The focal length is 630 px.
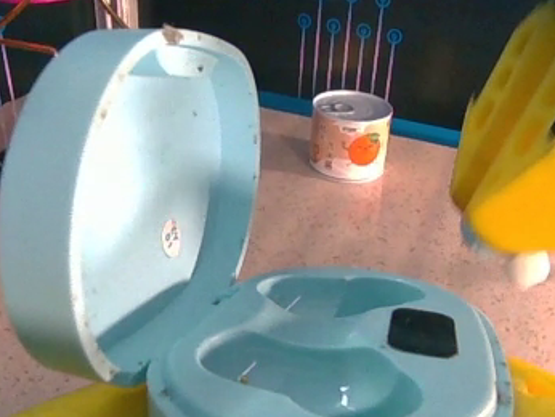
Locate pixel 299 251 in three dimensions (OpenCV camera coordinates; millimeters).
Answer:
(17, 32, 483)

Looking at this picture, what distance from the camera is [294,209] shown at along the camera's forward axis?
21.08 inches

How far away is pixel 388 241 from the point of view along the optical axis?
0.499 metres

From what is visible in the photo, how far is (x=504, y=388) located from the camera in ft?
0.223

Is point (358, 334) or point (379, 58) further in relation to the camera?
point (379, 58)

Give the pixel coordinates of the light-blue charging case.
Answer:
[326, 404]

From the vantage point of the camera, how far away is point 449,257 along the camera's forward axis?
1.578ft

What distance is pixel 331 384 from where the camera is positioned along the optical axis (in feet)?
0.231

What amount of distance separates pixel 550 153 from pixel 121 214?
96 mm

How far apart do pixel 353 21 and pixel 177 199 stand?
2.126 feet

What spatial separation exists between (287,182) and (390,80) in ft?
0.729

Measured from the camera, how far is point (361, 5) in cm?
68.7

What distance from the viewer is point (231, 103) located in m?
0.100

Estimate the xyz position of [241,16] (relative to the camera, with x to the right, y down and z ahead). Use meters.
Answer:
(-0.044, -0.234, 0.756)

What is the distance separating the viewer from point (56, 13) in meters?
0.763

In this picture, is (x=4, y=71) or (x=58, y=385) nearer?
(x=58, y=385)

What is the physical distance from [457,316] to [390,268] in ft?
1.279

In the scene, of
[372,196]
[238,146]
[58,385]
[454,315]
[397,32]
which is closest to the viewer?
[454,315]
